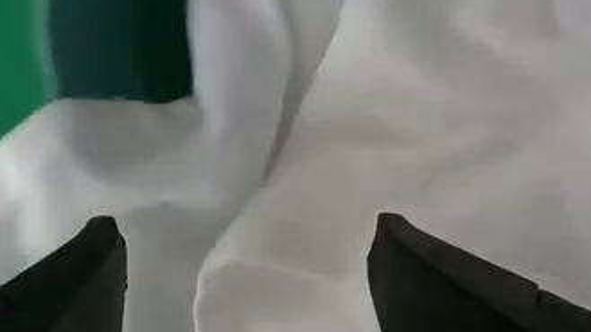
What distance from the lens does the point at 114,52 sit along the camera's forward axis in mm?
169

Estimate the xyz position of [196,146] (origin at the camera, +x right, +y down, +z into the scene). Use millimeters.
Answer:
(-26, -5, 148)

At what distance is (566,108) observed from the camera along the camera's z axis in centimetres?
16.0

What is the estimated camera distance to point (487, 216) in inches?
6.26

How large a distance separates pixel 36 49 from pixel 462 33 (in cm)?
18.5

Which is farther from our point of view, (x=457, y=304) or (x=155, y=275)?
(x=155, y=275)

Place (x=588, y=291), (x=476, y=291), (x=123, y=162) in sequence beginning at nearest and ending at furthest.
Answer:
(x=476, y=291) < (x=123, y=162) < (x=588, y=291)

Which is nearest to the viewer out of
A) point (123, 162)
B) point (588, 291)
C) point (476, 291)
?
point (476, 291)

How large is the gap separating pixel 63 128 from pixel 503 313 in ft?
0.316

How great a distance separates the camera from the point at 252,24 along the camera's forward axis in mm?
154

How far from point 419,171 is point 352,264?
0.099 feet

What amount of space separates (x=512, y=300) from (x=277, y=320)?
81 mm

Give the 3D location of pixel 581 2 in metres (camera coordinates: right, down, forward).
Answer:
(0.068, -0.040, 0.153)

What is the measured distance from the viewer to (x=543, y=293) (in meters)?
0.080

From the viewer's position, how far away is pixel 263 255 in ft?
0.483

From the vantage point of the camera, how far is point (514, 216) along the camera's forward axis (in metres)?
0.159

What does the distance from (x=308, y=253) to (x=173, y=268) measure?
0.113ft

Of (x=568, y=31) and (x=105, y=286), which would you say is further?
(x=568, y=31)

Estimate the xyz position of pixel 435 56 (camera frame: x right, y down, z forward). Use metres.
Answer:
(0.035, -0.028, 0.156)

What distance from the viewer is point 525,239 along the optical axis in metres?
0.159

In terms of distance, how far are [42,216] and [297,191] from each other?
0.214 ft

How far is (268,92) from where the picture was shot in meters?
0.156

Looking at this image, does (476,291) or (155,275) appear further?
(155,275)
